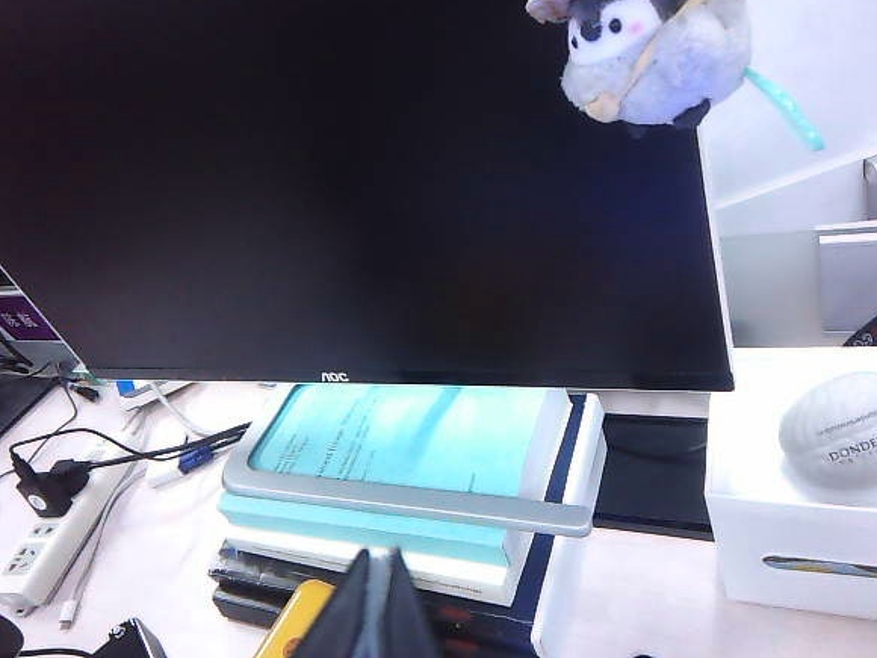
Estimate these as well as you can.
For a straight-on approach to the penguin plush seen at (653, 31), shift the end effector 0.070 meters to the right and 0.040 meters up.
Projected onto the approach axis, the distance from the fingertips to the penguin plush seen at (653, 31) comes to 0.159 meters.
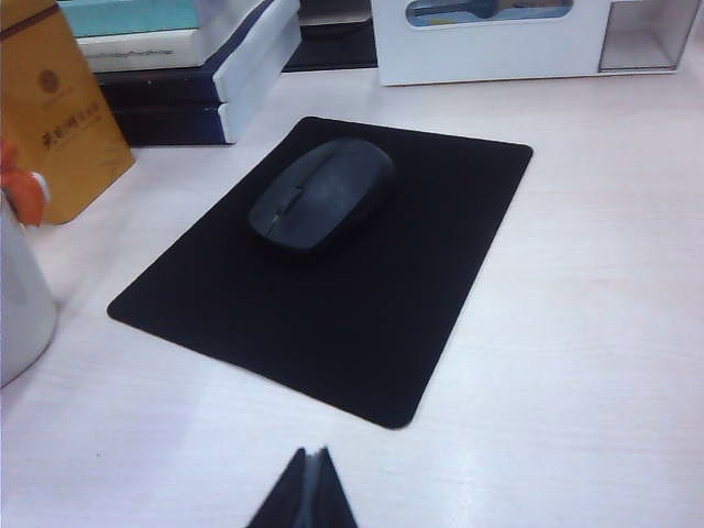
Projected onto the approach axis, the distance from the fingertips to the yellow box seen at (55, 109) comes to 0.257 meters.
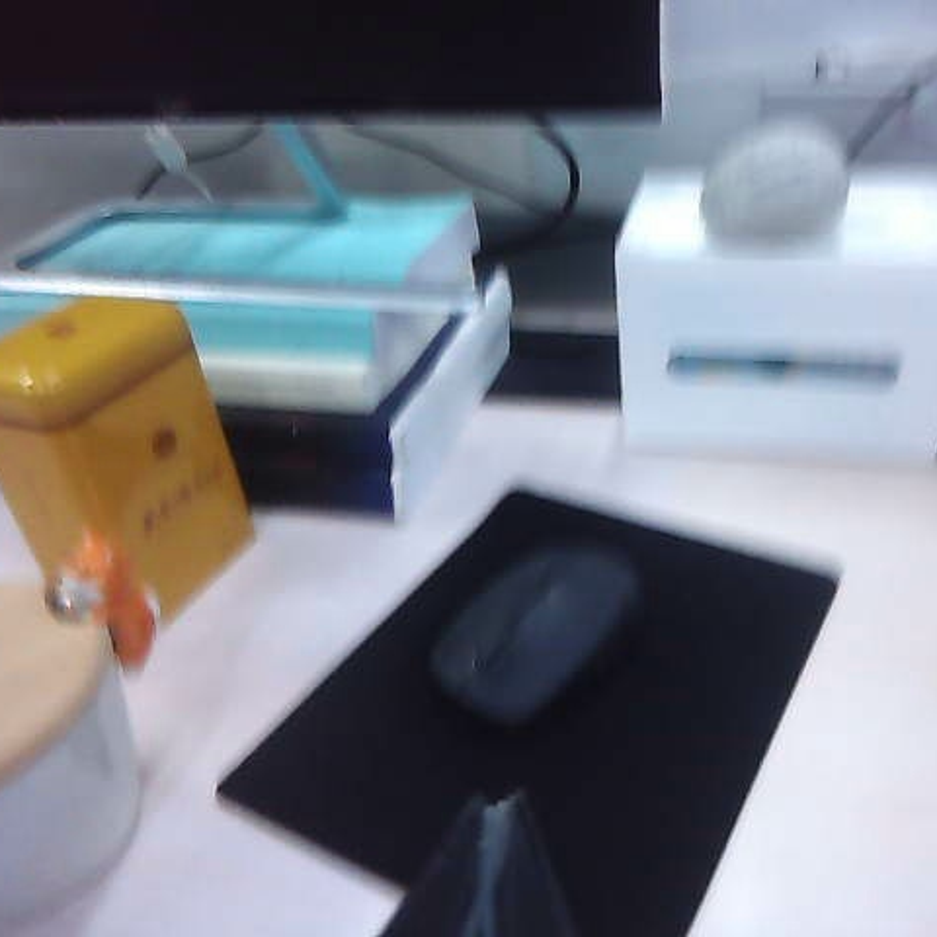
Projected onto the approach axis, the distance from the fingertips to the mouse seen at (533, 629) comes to 0.207 meters.
